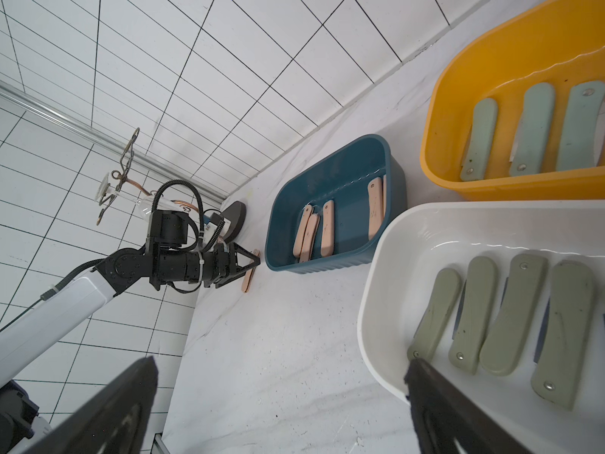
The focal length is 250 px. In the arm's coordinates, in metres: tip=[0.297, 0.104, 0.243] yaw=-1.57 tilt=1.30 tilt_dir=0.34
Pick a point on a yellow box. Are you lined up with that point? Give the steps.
Yellow box: at (571, 43)
Spot straight below the gripper: (492, 414)
Gap right in the image ≈ 0.188 m
Gap up in the image ≈ 0.253 m
Image right, in the arm's axes = (cos(yaw), sin(yaw)) = (cos(-1.57), sin(-1.57)) = (0.001, -1.000)
Image up, in the arm's axes = (-sin(yaw), cos(yaw)) = (1.000, 0.001)
Move = gap right * image right + gap up * image up = 0.188 * (0.001, -1.000) + 0.253 * (1.000, 0.001) = (0.253, -0.188) m
Target = tip + move = (0.297, 0.104) + (0.253, -0.188) = (0.550, -0.084) m
Distance to move = sqrt(0.253^2 + (-0.188)^2) = 0.315 m
Lined up (within 0.02 m)? 0.315 >= 0.02, so no
